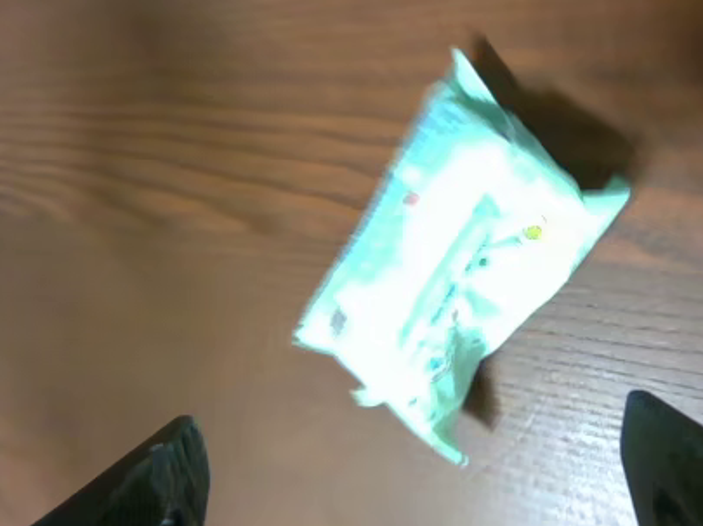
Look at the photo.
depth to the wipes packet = 0.173 m
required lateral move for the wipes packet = right
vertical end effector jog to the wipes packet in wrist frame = up by 0.003 m
